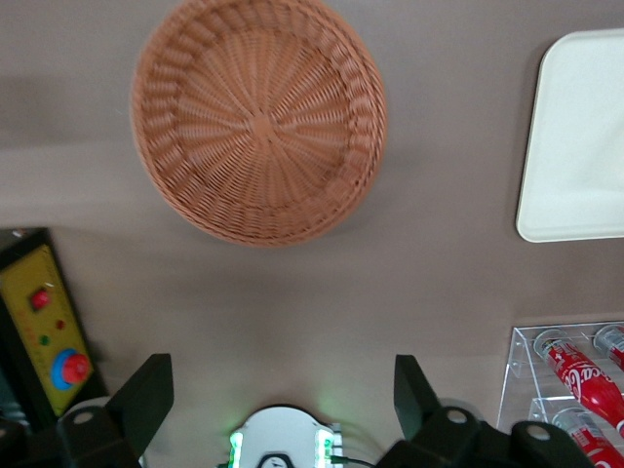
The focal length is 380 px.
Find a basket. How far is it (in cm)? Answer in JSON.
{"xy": [258, 101], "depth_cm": 45.9}
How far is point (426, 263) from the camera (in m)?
0.56
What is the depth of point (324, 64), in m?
0.44
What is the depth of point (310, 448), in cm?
62.3
